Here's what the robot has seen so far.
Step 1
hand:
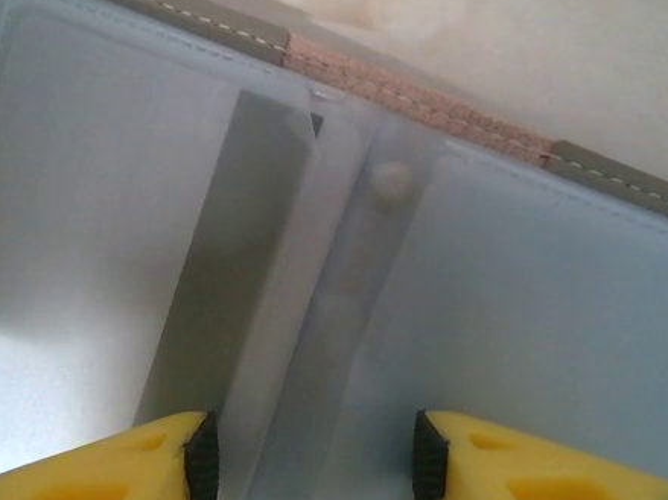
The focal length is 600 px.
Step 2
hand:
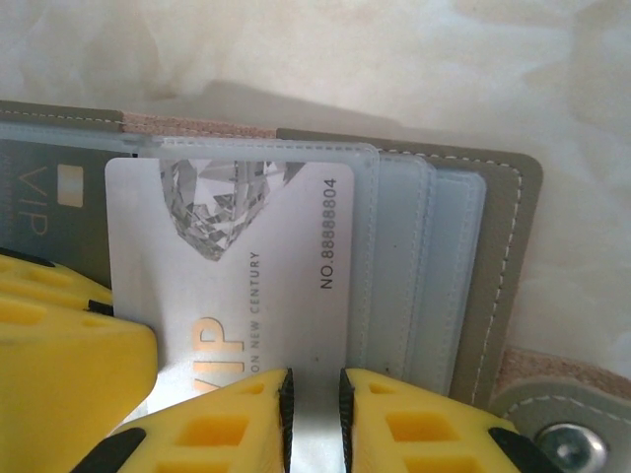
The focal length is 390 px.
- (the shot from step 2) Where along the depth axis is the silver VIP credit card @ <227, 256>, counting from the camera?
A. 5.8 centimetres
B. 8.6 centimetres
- B.
